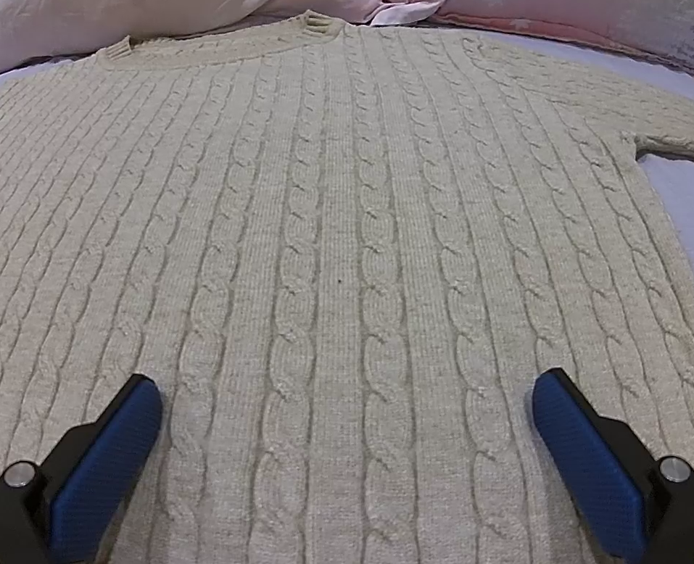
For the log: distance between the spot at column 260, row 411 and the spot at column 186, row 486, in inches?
1 inch

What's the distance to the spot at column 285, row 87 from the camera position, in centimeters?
24 centimeters

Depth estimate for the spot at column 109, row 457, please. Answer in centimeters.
8 centimeters

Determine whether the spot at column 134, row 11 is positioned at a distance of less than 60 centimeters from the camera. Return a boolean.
true

